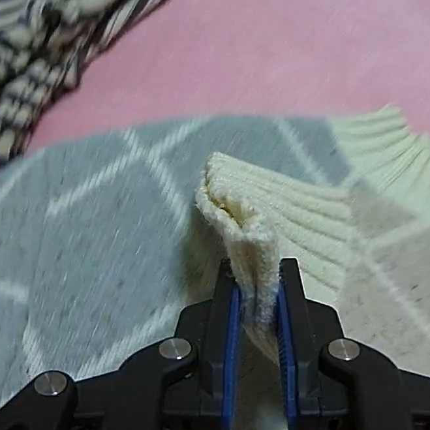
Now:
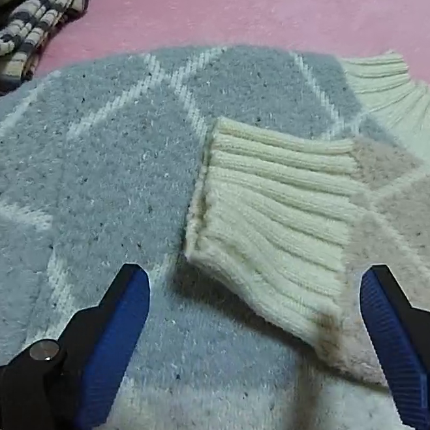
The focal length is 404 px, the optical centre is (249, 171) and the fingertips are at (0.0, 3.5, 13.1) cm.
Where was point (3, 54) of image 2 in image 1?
out of view
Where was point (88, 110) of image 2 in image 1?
[66, 190]
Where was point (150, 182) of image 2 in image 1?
[122, 258]
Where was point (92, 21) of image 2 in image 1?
[82, 97]
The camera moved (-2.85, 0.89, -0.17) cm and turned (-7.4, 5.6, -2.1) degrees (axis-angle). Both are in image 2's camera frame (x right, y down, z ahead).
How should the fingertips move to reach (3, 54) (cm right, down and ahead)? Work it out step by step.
Match in image 1: out of view, so can't triangulate
Estimated depth: about 14.6 cm
Right of the camera: about -10.7 cm
Down from the camera: about -5.1 cm
Offset = (right, down, depth) - fingertips = (-10.7, -5.1, 14.6) - (0.0, 3.5, 13.1) = (-10.7, -8.6, 1.5) cm
Would closing now pinch that exact spot? no
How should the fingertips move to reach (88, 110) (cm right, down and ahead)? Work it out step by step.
Match in image 1: (66, 190)
Lens distortion: significant, but it mostly cancels in the depth
With the camera's turn undone = (66, 190) rotated by (7.4, -5.6, 2.1) degrees = (16, 129)
Disparity in x = 16 - 88 = -72 px
Pixels from centre = 16 - 249 = -233 px
Depth = (focal length * move right - pixels from centre * move ahead) / disparity = (404 * (-2.85) - (-233) * (-0.17)) / (-72) = (-1151.4 - 39.61) / (-72) = -1191.01 / (-72) = 16.5 cm
Right of the camera: about -7.0 cm
Down from the camera: about -2.7 cm
Offset = (right, down, depth) - fingertips = (-7.0, -2.7, 16.5) - (0.0, 3.5, 13.1) = (-7.0, -6.2, 3.4) cm
Would closing now pinch that exact spot? no
